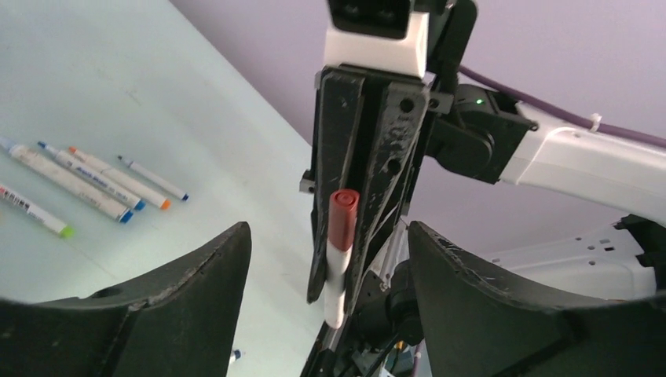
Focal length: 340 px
What is the separation between the fingertips and the red cap at (x=343, y=207), in cm?
1.3 centimetres

What is the forward (approach-axis) distance from the jaw tips to the white pen at (x=170, y=188), in cm?
17.4 centimetres

Lateral offset direction of the white pen at (x=170, y=188) relative to the TCP: left or right?
left

